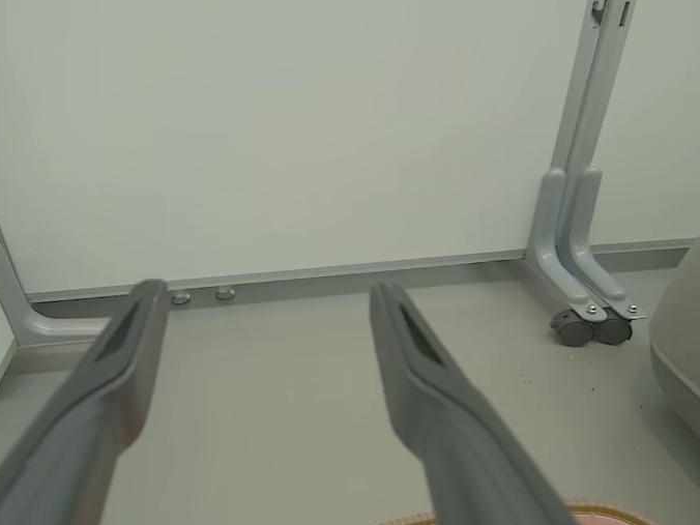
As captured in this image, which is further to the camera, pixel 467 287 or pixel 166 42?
pixel 467 287

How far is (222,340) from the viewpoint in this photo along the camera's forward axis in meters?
0.872

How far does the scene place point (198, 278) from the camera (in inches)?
34.95

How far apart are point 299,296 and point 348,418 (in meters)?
0.310

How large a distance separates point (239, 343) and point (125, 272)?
0.238m

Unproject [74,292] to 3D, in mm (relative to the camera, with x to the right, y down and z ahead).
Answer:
(-489, 53, 837)

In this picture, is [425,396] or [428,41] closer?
[425,396]

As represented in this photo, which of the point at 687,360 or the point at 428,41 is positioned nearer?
the point at 687,360

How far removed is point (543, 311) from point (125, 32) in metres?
0.832

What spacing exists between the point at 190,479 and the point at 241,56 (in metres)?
0.595

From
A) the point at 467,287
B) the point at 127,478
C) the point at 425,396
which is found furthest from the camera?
the point at 467,287

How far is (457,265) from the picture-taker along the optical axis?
105.2cm

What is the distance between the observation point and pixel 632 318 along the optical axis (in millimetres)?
889

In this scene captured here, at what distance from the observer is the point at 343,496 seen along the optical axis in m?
0.637

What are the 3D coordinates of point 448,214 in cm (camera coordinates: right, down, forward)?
(17.2, -8.5, 94.6)

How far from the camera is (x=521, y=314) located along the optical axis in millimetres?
972

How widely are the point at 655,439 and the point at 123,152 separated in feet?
2.817

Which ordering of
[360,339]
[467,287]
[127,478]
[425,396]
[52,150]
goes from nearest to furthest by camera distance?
[425,396] → [127,478] → [52,150] → [360,339] → [467,287]

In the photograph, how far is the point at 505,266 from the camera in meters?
1.078

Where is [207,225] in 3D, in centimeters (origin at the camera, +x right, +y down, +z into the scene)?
(-23.9, -6.5, 83.9)

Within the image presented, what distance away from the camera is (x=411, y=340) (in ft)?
0.307

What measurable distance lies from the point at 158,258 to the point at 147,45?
34.8 cm

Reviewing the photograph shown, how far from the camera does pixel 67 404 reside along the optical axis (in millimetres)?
70
